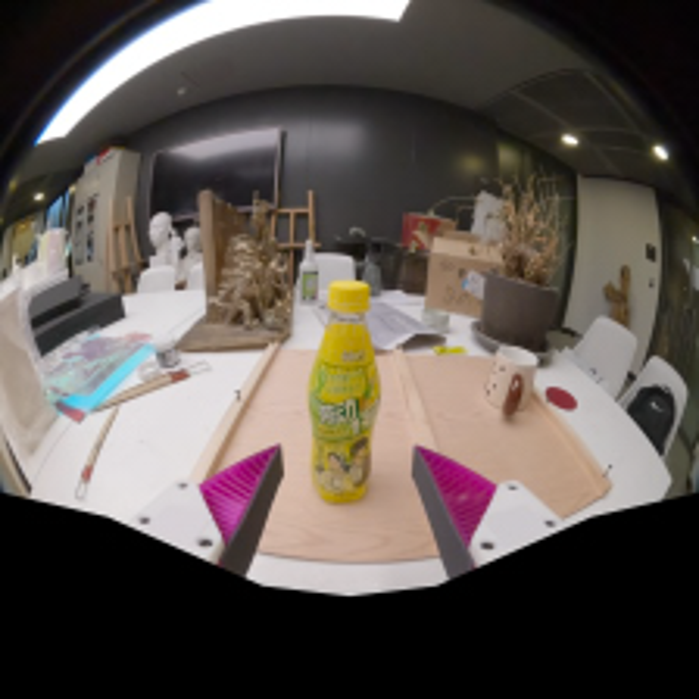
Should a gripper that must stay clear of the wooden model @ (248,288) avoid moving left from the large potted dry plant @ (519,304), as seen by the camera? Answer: Yes
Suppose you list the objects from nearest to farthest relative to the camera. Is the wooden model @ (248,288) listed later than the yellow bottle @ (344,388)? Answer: Yes
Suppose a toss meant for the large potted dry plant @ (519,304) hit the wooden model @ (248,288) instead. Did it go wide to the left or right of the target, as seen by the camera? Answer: Left
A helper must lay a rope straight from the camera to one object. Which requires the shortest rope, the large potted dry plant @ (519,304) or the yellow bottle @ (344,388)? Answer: The yellow bottle
